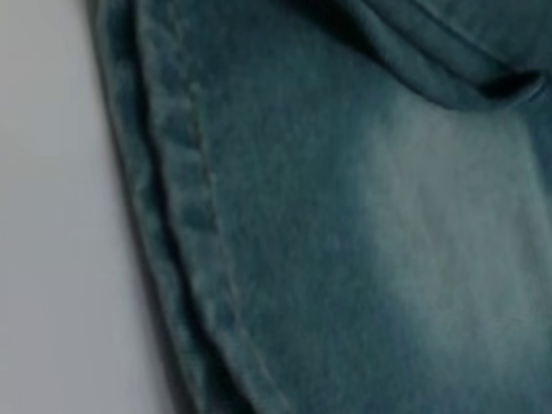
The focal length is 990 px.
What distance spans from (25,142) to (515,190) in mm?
221

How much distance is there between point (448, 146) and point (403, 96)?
30 mm

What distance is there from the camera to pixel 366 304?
0.803 ft

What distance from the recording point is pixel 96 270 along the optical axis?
17.6cm

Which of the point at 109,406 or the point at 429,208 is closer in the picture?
the point at 109,406

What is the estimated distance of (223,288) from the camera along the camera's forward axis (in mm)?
197

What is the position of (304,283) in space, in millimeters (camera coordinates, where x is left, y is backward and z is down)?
(-6, -224, 17)

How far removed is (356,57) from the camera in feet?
0.888

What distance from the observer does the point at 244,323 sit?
0.200 meters

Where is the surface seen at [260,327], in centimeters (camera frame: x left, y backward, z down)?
(0.3, -20.5, 2.5)

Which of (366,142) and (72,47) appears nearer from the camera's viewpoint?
(72,47)

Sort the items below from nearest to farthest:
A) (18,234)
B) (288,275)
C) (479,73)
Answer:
(18,234)
(288,275)
(479,73)

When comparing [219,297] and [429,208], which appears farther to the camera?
[429,208]

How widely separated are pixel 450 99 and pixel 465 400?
0.095 m

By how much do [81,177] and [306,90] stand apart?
83mm

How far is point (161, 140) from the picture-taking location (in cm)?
19.2

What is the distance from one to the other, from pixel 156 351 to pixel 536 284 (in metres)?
0.194

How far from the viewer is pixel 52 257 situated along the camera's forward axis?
168 mm

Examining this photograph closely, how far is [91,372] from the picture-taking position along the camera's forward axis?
0.169m

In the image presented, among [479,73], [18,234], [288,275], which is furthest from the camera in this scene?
[479,73]

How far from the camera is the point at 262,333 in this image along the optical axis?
205 mm

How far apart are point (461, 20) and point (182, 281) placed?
151mm

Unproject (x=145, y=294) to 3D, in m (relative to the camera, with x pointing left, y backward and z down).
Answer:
(0.025, -0.185, 0.017)
